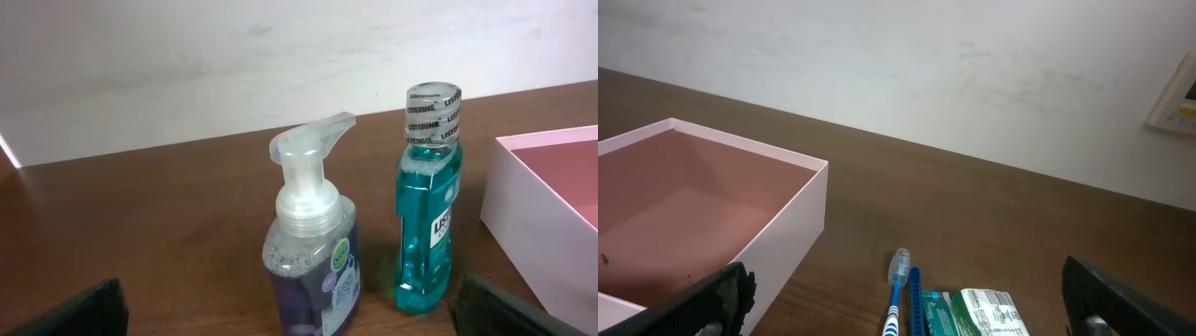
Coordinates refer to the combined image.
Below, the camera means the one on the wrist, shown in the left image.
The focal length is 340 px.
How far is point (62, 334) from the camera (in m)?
0.069
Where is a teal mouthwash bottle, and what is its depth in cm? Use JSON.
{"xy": [429, 211], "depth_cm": 21.1}
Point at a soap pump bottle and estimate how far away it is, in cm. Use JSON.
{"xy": [313, 258], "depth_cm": 20.3}
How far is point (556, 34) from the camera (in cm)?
55.3
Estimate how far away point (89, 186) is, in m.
0.546
